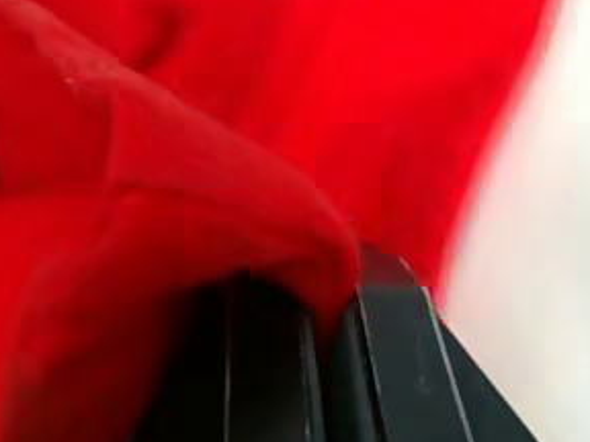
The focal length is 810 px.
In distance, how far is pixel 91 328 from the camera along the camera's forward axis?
63 mm

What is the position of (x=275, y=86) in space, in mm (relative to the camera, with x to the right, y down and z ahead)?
(-4, -27, 160)

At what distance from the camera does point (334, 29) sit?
164 millimetres

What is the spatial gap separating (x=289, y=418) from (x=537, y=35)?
0.401 ft

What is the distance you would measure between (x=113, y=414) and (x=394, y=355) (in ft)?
0.08

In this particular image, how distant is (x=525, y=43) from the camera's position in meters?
0.16

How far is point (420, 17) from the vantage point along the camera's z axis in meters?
0.16

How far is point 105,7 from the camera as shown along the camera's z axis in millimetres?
205

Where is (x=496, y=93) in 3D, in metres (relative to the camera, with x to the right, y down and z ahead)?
(0.038, -0.024, 0.153)

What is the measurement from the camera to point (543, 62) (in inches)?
6.13

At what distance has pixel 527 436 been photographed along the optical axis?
6.2 cm

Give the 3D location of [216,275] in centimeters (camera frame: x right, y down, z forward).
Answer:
(-0.7, 0.5, 6.8)

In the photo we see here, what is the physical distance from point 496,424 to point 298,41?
0.12 meters

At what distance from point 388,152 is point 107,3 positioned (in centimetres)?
10.0

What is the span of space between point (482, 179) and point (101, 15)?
0.11 meters

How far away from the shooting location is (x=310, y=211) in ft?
0.23

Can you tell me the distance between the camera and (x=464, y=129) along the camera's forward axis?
149 millimetres
